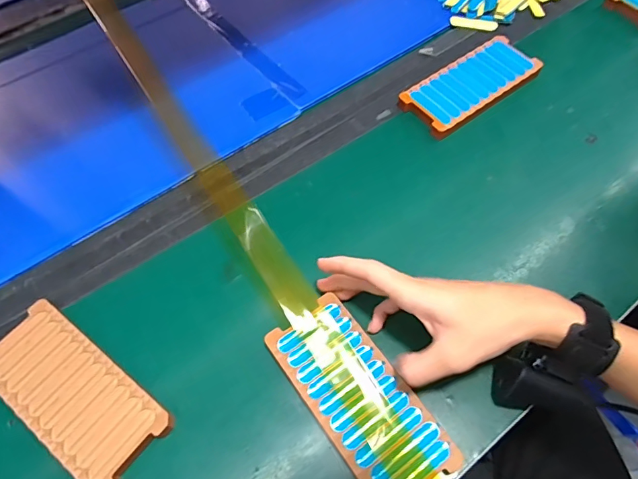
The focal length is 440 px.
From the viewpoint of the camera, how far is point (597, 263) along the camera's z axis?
0.410 m

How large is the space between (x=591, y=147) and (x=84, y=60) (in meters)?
0.659

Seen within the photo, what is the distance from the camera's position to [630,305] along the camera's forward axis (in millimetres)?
378

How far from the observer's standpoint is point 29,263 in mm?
462

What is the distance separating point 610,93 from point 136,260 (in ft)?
1.859

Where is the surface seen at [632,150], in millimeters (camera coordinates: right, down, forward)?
(352, -99, 472)

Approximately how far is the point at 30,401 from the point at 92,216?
0.658ft

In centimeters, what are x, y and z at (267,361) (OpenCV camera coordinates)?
(-4.4, 10.9, 38.9)

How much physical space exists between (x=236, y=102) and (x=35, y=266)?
281mm

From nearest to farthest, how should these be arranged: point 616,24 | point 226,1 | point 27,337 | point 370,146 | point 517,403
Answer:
point 517,403
point 27,337
point 370,146
point 616,24
point 226,1

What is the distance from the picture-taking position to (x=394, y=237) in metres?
0.451

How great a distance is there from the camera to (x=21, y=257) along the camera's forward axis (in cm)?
47.0

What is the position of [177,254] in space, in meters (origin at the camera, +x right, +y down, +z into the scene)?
(-0.140, 0.016, 0.450)

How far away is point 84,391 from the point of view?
1.232 ft

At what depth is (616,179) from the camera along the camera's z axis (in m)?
0.451

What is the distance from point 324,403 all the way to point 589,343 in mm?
201

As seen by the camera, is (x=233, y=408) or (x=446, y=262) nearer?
(x=233, y=408)

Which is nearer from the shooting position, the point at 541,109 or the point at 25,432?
the point at 25,432

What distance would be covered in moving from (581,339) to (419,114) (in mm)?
317

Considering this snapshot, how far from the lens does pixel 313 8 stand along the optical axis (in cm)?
70.9

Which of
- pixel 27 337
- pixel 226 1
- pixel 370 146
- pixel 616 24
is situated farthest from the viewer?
pixel 226 1

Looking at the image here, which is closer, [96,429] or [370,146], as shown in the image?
[96,429]

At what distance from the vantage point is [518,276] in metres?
0.405
